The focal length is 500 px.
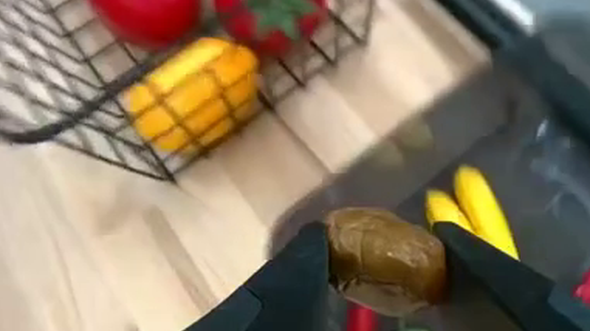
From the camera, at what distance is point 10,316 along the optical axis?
301 mm

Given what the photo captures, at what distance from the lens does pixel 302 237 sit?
9.7 cm

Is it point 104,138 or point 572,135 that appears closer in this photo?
point 572,135

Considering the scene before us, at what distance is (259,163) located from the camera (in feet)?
1.036

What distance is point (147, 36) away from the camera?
314 mm

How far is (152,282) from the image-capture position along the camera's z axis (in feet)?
0.974

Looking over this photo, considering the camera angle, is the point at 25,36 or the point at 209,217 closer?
the point at 209,217

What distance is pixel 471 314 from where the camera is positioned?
79 mm

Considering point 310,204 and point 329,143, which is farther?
point 329,143

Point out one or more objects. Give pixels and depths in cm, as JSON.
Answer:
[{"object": "yellow banana", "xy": [474, 206], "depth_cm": 26.5}]

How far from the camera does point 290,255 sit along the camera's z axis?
8.8 centimetres

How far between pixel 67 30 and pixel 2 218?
0.140 m

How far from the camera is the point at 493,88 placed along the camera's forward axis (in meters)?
0.251

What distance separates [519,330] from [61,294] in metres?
0.293

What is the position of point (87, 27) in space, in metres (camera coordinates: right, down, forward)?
(-0.147, -0.099, 0.377)

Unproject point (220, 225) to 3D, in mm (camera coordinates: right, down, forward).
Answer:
(-43, 35, 304)

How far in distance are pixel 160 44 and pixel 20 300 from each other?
0.558 feet

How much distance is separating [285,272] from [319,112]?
0.249 metres
